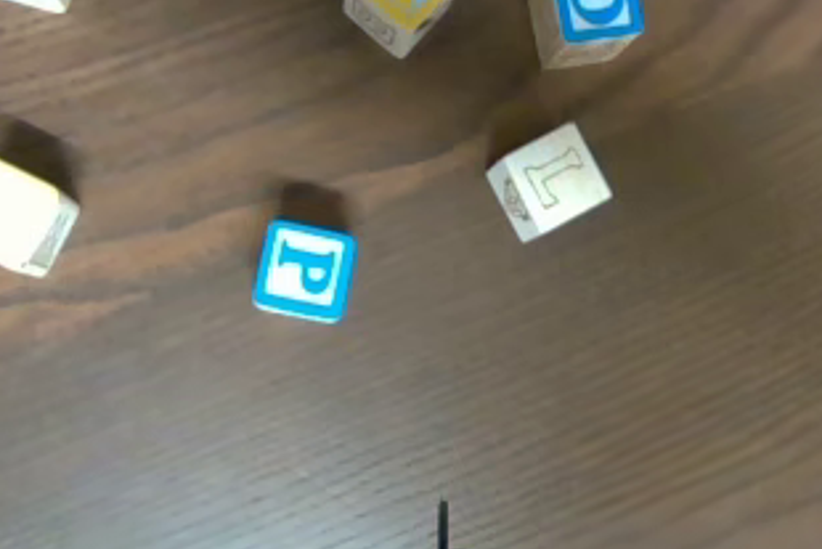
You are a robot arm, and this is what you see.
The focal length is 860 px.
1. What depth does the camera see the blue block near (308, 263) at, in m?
The blue block near (308, 263) sits 0.293 meters from the camera.
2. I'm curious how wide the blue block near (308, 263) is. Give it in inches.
Edge to edge, the blue block near (308, 263) spans 1.2 inches.
